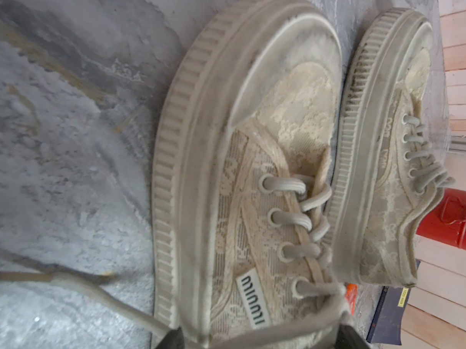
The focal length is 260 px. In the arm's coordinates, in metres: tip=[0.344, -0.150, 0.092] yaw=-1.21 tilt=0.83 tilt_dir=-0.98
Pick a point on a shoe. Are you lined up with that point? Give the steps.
Shoe: pixel (391, 179)
Where the gripper would land if it went straight down: (216, 303)
Offset right in the picture: about 0.184 m
Offset up in the picture: about 0.018 m
Picture right, in the arm's axes = (cos(yaw), sin(yaw)) = (cos(-1.21), sin(-1.21)) = (0.353, -0.936)
Picture up, in the arm's axes = (-sin(yaw), cos(yaw)) = (0.936, 0.353)
Move = offset right * picture right + offset up * picture up = 0.184 * (0.353, -0.936) + 0.018 * (0.936, 0.353) = (0.082, -0.166) m
New position = tip + move = (0.344, -0.150) + (0.082, -0.166) = (0.426, -0.316) m
Length of the move = sqrt(0.082^2 + (-0.166)^2) = 0.185 m
Lined up (within 0.02 m)? 0.185 >= 0.02, so no
